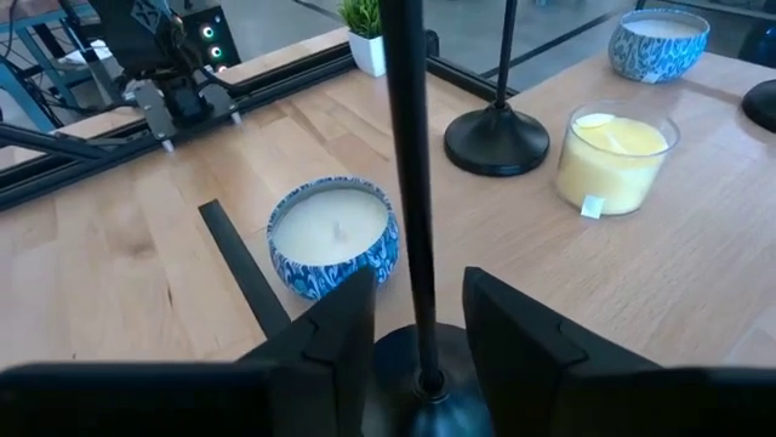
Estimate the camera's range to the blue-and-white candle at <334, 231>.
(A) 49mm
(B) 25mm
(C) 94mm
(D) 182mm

D

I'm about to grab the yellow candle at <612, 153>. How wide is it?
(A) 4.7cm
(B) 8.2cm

A

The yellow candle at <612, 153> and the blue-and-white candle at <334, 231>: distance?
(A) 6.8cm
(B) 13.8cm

B

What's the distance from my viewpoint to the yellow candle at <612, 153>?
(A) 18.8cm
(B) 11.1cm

A

